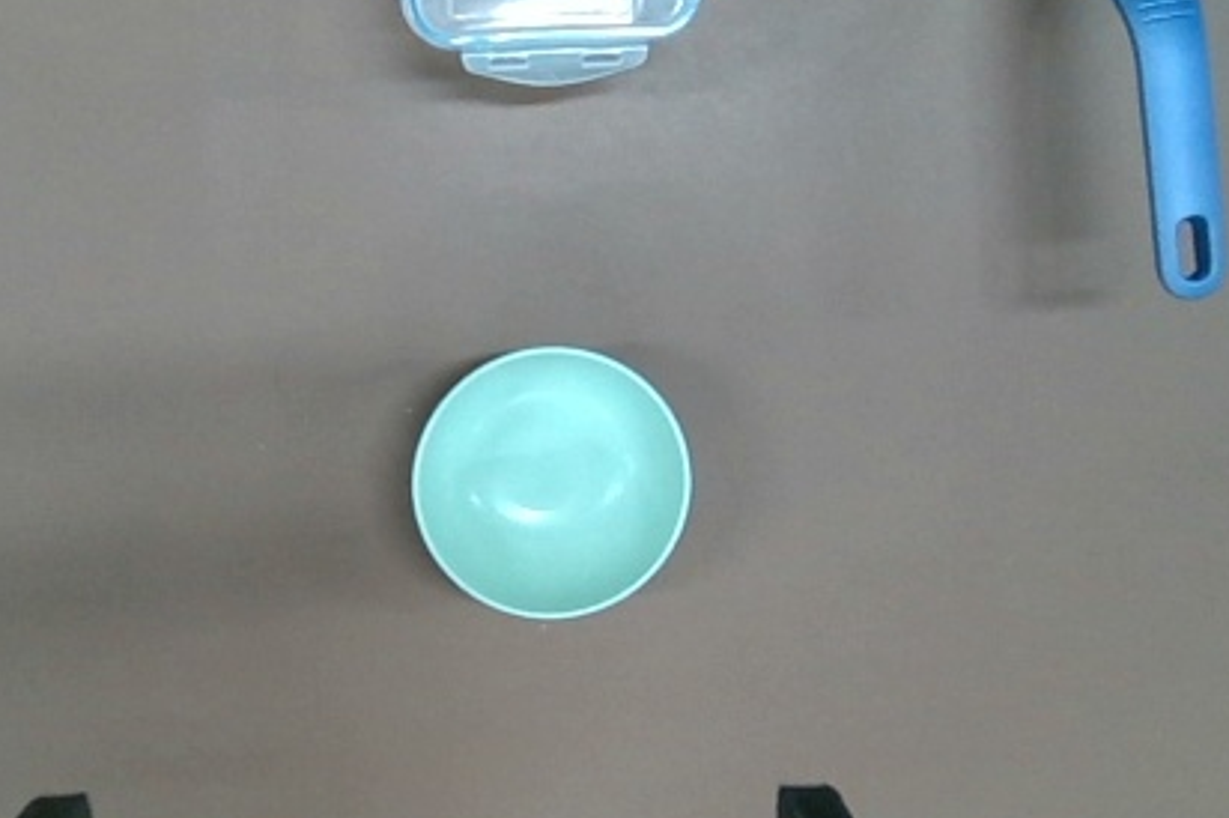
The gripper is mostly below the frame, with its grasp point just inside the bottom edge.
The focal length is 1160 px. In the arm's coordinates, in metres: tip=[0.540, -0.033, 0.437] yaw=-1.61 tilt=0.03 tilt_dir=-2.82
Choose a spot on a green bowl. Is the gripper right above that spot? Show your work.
Green bowl: at (550, 461)
Spot straight below the gripper: (474, 389)
Gap right in the image ~ 0.039 m
Gap up in the image ~ -0.044 m
Image right, in the arm's axes = (cos(yaw), sin(yaw)) = (cos(-1.61), sin(-1.61)) = (-0.039, -0.999)
Image up, in the arm's axes = (-sin(yaw), cos(yaw)) = (0.999, -0.039)
Move = gap right * image right + gap up * image up = 0.039 * (-0.039, -0.999) + (-0.044) * (0.999, -0.039) = (-0.045, -0.037) m
Target = tip + move = (0.540, -0.033) + (-0.045, -0.037) = (0.495, -0.070) m
Distance to move = sqrt((-0.045)**2 + (-0.037)**2) = 0.058 m
Lined up (within 0.02 m)? 0.058 >= 0.02, so no
